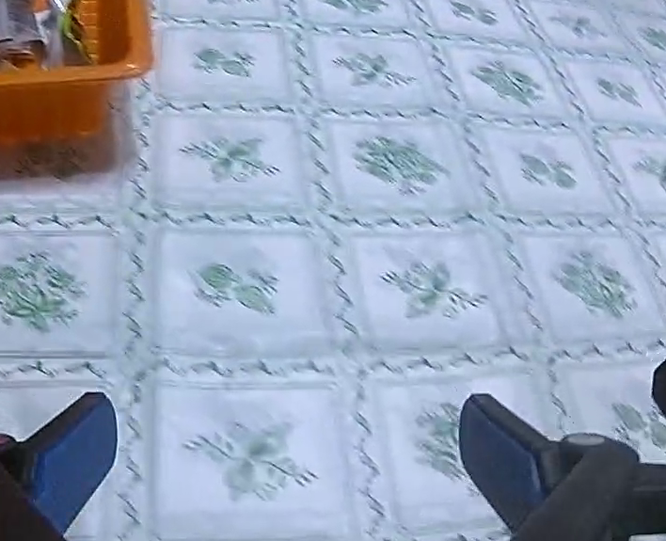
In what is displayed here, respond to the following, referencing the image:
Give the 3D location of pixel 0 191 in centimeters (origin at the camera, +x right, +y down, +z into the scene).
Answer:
(-17.9, -4.2, 34.7)

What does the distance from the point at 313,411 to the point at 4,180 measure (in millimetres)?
208

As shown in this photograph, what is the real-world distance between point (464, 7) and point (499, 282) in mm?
273

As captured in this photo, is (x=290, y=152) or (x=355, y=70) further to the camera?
(x=355, y=70)

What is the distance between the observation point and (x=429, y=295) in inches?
14.12

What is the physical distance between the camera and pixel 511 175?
1.389 ft

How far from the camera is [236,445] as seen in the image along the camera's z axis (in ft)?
0.958

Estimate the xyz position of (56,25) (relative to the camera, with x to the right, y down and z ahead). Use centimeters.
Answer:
(-17.1, -15.2, 39.5)

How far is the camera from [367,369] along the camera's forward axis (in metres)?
0.327

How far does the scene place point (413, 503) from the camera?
0.291 meters

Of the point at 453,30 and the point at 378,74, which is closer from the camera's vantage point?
the point at 378,74

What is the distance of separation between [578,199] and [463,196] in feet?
0.268

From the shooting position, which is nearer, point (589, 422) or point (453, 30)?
point (589, 422)

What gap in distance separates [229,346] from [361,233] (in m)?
0.100

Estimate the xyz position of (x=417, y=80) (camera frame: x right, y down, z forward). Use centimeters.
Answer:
(5.8, -12.8, 46.3)

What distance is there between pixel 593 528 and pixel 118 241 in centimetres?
30.3

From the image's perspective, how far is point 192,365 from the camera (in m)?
0.309

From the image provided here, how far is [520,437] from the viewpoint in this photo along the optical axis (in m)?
0.113

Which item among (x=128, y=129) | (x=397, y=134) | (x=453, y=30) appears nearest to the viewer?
(x=128, y=129)

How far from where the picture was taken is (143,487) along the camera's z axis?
0.272 meters

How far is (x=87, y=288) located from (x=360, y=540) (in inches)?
6.75

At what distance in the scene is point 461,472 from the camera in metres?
0.304

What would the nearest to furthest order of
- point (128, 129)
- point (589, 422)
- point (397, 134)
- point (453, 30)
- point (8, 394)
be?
point (8, 394), point (589, 422), point (128, 129), point (397, 134), point (453, 30)
